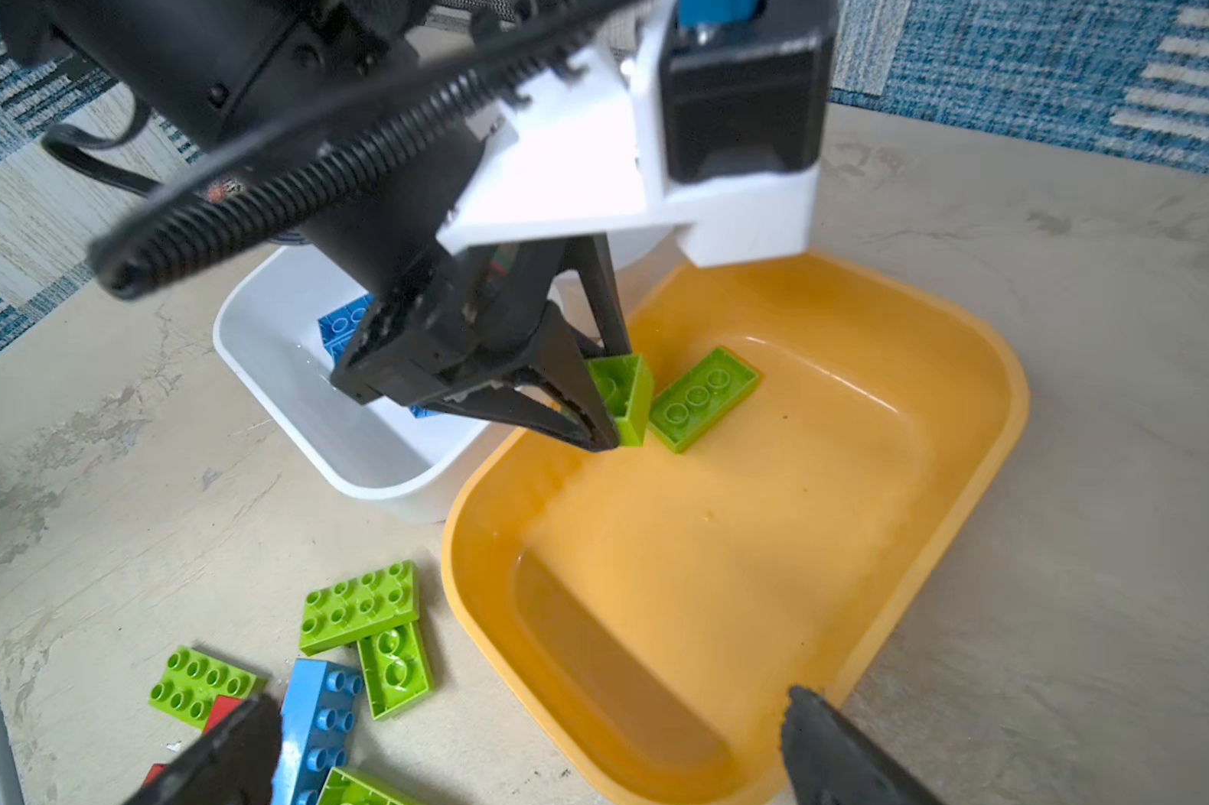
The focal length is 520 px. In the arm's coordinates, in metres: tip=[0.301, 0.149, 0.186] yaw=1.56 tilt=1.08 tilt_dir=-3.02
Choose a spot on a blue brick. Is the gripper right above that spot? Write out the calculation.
Blue brick: pixel (327, 685)
Where the gripper would land: (594, 768)
Error right in the image ≈ -0.135 m
Error up in the image ≈ 0.038 m
Image right, in the arm's axes = (cos(yaw), sin(yaw)) = (cos(1.56), sin(1.56)) = (0.011, 1.000)
Image up, in the arm's axes = (-sin(yaw), cos(yaw)) = (-1.000, 0.011)
Move = error right · image right + error up · image up = -0.135 · (0.011, 1.000) + 0.038 · (-1.000, 0.011) = (-0.039, -0.135) m
New position = tip + move = (0.301, 0.149) + (-0.039, -0.135) = (0.262, 0.014) m
Distance to move = √((-0.039)² + (-0.135)²) = 0.141 m
Lined up (within 0.02 m)? 0.141 ≥ 0.02, so no
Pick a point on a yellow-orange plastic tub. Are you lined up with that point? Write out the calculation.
Yellow-orange plastic tub: pixel (659, 583)
Where the gripper would land: (594, 768)
Error right in the image ≈ 0.031 m
Error up in the image ≈ 0.078 m
Image right, in the arm's axes = (cos(yaw), sin(yaw)) = (cos(1.56), sin(1.56)) = (0.011, 1.000)
Image up, in the arm's axes = (-sin(yaw), cos(yaw)) = (-1.000, 0.011)
Move = error right · image right + error up · image up = 0.031 · (0.011, 1.000) + 0.078 · (-1.000, 0.011) = (-0.078, 0.032) m
New position = tip + move = (0.301, 0.149) + (-0.078, 0.032) = (0.223, 0.181) m
Distance to move = √((-0.078)² + 0.032²) = 0.084 m
Lined up (within 0.02 m)? 0.084 ≥ 0.02, so no
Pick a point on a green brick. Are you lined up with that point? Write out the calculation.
Green brick: pixel (700, 398)
Where the gripper would land: (594, 768)
Error right in the image ≈ 0.069 m
Error up in the image ≈ 0.176 m
Image right, in the arm's axes = (cos(yaw), sin(yaw)) = (cos(1.56), sin(1.56)) = (0.011, 1.000)
Image up, in the arm's axes = (-sin(yaw), cos(yaw)) = (-1.000, 0.011)
Move = error right · image right + error up · image up = 0.069 · (0.011, 1.000) + 0.176 · (-1.000, 0.011) = (-0.175, 0.071) m
New position = tip + move = (0.301, 0.149) + (-0.175, 0.071) = (0.126, 0.220) m
Distance to move = √((-0.175)² + 0.071²) = 0.189 m
Lined up (within 0.02 m)? 0.189 ≥ 0.02, so no
